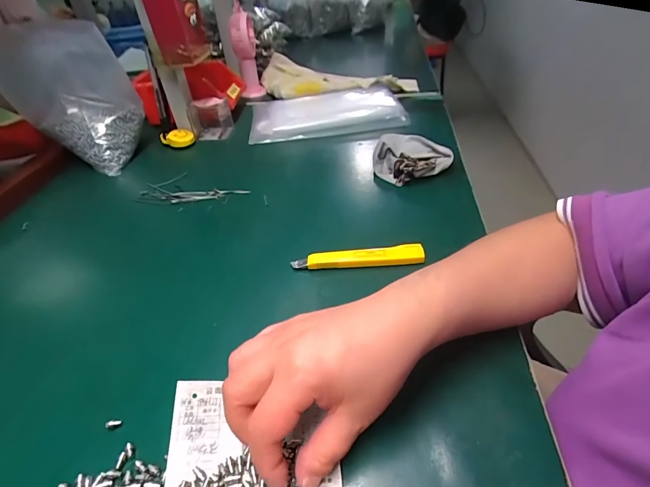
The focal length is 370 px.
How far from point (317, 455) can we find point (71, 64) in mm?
621

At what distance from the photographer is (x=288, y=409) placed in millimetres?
193

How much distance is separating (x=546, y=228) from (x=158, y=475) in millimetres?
340

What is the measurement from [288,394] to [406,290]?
0.317ft

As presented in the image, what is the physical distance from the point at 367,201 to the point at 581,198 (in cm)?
31.3

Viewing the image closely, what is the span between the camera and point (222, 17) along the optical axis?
2.788 ft

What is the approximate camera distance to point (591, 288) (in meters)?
0.286

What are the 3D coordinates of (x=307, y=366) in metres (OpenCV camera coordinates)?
(-0.010, 0.067, 0.196)

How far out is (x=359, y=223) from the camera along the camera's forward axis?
0.587m

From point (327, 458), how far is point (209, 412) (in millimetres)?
93

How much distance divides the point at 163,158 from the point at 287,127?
0.223 meters

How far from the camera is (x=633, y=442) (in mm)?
194

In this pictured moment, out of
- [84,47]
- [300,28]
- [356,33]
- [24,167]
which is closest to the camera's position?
[84,47]

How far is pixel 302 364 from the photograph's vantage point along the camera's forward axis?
0.646 feet

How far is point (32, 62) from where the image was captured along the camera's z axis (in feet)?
1.668

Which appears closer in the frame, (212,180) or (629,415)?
(629,415)

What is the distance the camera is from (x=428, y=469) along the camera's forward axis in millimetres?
221

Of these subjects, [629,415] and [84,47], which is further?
[84,47]

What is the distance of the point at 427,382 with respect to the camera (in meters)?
0.266

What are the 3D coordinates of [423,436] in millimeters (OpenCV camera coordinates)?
(64, 127, 236)

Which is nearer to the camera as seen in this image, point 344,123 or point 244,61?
point 344,123

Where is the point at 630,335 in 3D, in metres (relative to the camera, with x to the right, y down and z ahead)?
(0.200, 0.061, 0.241)

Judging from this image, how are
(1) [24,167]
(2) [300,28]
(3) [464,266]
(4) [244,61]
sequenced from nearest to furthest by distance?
(3) [464,266], (1) [24,167], (4) [244,61], (2) [300,28]
